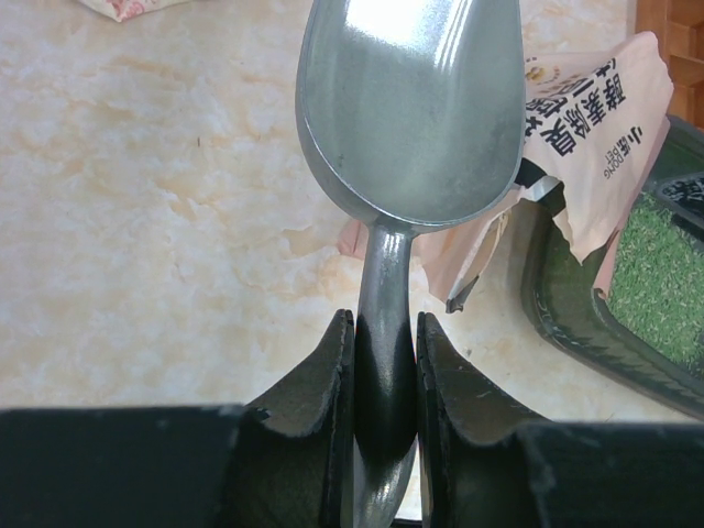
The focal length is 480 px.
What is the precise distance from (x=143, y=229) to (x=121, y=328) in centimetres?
9.0

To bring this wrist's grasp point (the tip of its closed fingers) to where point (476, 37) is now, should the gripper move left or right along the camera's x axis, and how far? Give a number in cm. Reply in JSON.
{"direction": "right", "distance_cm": 3.4}

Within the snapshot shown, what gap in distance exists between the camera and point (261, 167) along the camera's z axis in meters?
0.467

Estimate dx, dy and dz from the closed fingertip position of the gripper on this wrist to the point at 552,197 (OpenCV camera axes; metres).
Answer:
(0.125, -0.065, 0.165)

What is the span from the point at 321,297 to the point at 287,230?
0.072 metres

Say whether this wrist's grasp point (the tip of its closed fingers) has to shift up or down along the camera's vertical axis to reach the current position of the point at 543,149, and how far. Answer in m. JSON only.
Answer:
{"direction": "up", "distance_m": 0.095}

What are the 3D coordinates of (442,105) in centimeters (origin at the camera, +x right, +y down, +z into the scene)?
(3.3, -5.8, 17.2)

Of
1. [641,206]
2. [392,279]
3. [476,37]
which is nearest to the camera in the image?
[392,279]

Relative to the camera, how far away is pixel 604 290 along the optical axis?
0.380 m

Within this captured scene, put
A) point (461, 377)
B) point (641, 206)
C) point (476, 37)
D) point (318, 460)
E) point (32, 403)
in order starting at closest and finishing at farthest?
point (318, 460), point (461, 377), point (476, 37), point (32, 403), point (641, 206)

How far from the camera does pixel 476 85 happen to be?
0.557 feet

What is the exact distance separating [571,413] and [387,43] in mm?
452

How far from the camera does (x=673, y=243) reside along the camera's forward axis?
52.3cm

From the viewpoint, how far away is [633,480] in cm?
3.0

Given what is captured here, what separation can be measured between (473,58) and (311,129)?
0.072 m

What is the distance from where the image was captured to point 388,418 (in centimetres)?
12.0

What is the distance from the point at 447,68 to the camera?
173 millimetres

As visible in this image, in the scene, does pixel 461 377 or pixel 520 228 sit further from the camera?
pixel 520 228

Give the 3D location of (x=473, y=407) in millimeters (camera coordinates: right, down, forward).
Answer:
(20, 24, 77)

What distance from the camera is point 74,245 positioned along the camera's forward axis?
433mm

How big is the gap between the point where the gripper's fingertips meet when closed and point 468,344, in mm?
351

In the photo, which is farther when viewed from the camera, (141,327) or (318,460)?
(141,327)

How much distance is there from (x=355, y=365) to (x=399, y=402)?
1.5 centimetres

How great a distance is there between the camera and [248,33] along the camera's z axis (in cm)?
48.2

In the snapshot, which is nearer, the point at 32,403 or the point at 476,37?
the point at 476,37

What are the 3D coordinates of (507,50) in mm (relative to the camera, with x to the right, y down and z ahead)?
(56, -77, 166)

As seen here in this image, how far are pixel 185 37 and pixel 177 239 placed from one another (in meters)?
0.198
